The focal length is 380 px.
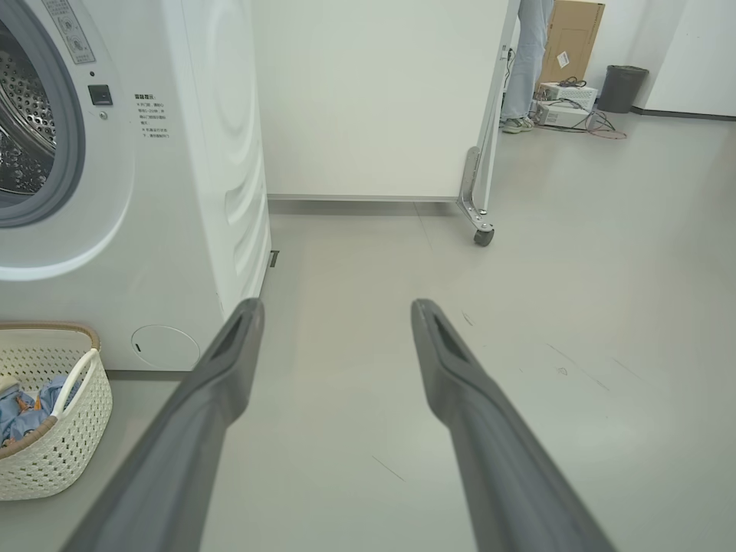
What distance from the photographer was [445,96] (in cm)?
101.4

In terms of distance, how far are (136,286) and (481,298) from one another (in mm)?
701

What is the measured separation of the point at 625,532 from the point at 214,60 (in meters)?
0.805

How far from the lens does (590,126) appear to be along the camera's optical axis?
2.296 metres

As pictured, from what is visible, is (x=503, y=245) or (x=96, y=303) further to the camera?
(x=503, y=245)

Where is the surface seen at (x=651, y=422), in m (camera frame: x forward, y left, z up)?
(0.626, -0.455, -0.237)

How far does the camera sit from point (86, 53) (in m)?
0.357

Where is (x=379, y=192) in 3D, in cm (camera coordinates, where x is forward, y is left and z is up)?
(113.3, -2.7, 24.7)

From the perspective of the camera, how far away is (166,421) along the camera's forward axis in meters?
0.065

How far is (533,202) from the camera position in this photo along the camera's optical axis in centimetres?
138.5

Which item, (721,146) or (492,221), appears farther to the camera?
(721,146)

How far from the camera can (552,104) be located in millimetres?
2428

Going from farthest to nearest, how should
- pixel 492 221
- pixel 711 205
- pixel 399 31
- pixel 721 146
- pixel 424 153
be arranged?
pixel 721 146 > pixel 711 205 > pixel 492 221 > pixel 424 153 > pixel 399 31

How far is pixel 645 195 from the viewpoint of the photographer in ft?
4.933

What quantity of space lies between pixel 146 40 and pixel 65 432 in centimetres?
45.7

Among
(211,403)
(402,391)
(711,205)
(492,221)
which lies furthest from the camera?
(711,205)

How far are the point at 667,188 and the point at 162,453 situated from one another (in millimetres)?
1977

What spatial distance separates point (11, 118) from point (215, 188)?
1.327ft

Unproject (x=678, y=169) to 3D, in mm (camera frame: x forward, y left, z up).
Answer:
(1818, -1378, 470)

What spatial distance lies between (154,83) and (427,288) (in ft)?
2.234

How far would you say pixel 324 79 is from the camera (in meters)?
0.952

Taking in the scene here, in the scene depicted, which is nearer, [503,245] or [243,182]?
[243,182]

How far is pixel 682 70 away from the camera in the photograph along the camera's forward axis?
2.617m
